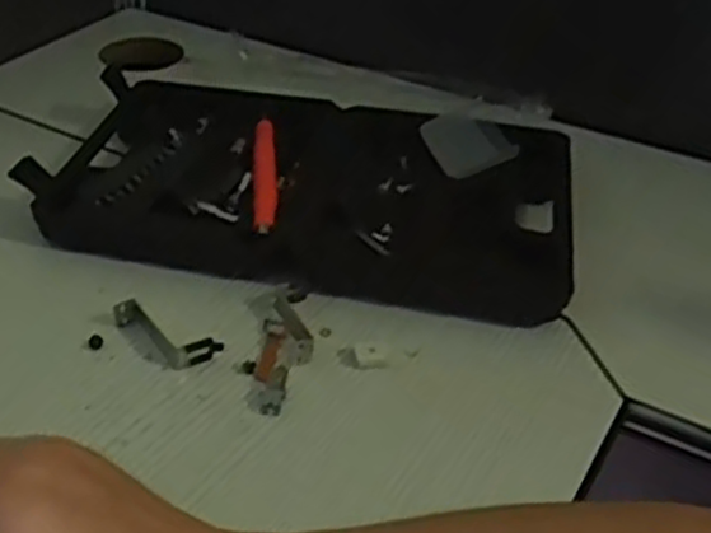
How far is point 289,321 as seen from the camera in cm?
52.7

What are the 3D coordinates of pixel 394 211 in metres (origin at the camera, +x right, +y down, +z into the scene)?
(0.026, -0.037, 0.632)

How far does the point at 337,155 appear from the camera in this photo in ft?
2.206

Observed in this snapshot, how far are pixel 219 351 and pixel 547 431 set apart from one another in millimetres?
183

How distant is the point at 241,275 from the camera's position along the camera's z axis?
0.567 m

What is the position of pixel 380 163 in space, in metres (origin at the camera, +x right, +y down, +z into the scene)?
(0.018, -0.076, 0.679)

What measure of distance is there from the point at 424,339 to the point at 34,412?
0.221m

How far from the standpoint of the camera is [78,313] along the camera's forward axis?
1.718 ft

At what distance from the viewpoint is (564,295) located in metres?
0.548

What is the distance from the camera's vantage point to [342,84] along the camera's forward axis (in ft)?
2.604

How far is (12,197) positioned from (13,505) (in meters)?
0.462

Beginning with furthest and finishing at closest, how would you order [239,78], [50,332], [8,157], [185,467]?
[239,78] > [8,157] > [50,332] > [185,467]

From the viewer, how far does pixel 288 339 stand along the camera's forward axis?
1.708 ft

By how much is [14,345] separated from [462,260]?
0.274 meters

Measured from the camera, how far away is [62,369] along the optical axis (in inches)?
19.19

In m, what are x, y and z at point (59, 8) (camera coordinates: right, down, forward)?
(-0.298, -0.261, 0.888)

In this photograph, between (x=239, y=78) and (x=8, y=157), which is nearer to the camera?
(x=8, y=157)

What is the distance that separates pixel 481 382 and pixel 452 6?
43.3 centimetres

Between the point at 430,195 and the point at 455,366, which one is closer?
the point at 455,366

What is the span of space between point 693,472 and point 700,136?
42.3cm

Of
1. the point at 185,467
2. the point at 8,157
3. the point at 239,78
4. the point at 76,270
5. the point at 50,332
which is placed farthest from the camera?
the point at 239,78

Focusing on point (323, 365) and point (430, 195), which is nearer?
point (323, 365)

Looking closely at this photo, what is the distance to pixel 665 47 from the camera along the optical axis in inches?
31.23
